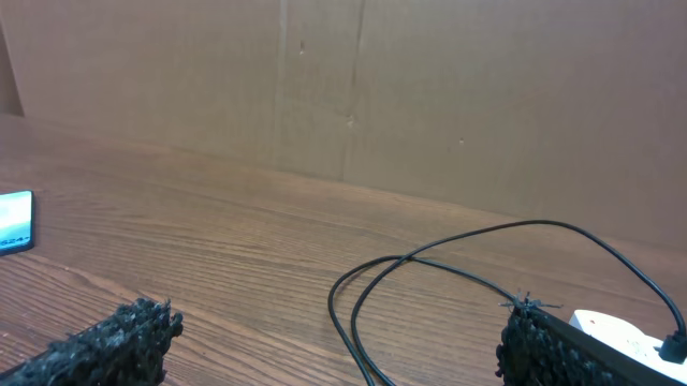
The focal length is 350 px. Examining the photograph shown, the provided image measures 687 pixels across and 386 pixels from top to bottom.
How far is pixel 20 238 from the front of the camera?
1.314ft

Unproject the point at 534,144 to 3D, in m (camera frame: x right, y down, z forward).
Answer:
(0.308, -0.075, 0.552)

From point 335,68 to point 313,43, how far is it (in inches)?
2.17

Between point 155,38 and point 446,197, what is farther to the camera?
point 155,38

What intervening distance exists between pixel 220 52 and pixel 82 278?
1.493 feet

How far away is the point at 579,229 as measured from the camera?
575mm

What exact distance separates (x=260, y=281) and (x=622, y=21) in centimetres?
57.5

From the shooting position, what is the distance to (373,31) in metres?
0.562

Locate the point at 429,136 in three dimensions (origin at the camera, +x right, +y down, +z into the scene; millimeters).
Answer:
(153, -94, 596)

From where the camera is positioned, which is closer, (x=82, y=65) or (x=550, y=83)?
(x=550, y=83)

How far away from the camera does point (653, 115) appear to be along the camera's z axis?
492 mm

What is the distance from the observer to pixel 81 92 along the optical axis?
30.62 inches

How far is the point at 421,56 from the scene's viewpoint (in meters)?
0.554

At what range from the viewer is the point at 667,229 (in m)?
0.544

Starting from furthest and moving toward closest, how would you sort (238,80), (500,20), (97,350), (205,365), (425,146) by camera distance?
(238,80)
(425,146)
(500,20)
(205,365)
(97,350)

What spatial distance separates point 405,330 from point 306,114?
0.431 metres

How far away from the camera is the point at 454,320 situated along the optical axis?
364 millimetres

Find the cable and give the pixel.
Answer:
(443,266)
